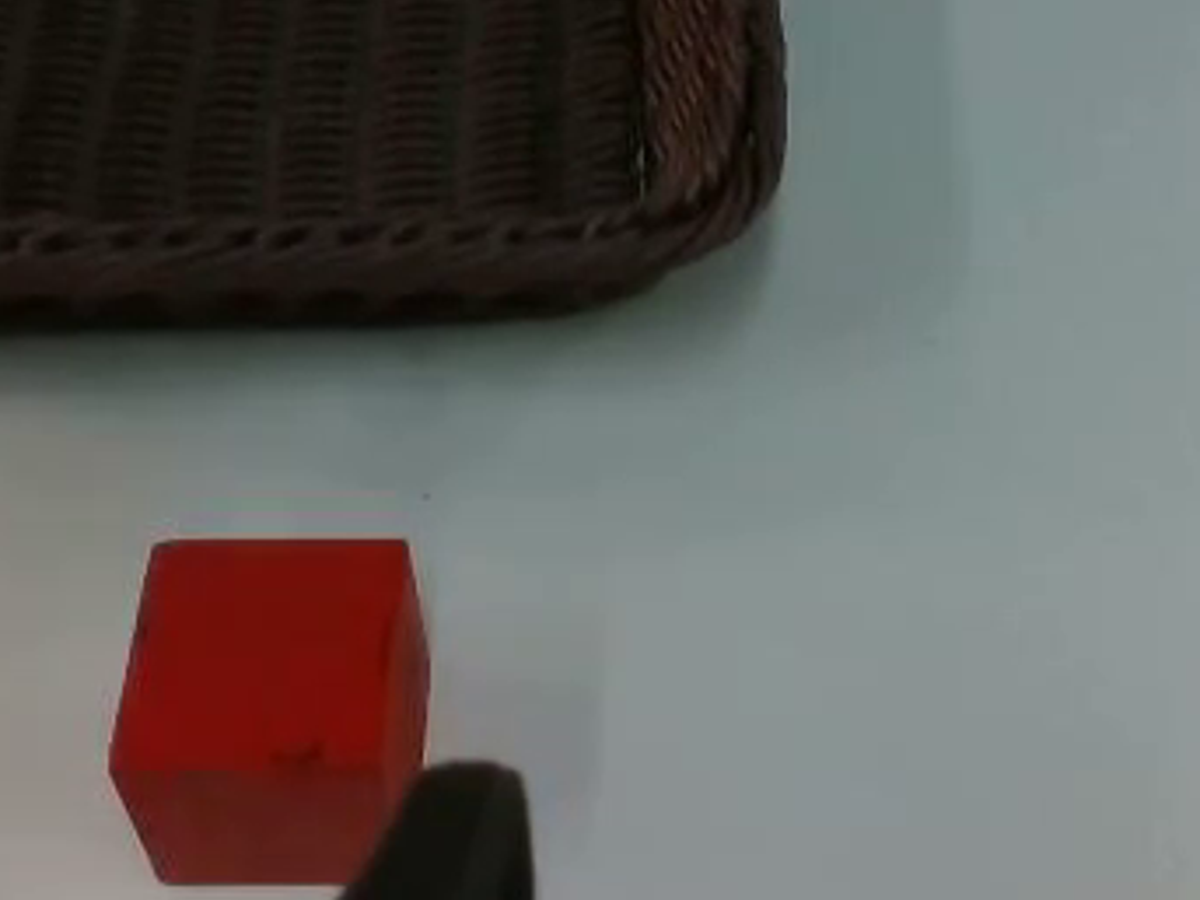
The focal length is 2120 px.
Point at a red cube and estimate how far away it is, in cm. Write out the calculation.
Pixel: (274, 709)
Edge pixels: (269, 541), (269, 884)
Size in the image = 884 - 541 = 343 px
True size ≈ 6.6 cm
Depth = focal length × true size / size in the image = 2120 × 6.6 / 343 = 40.8 cm
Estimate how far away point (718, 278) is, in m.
0.504
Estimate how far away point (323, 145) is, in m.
0.518
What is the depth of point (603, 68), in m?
0.530
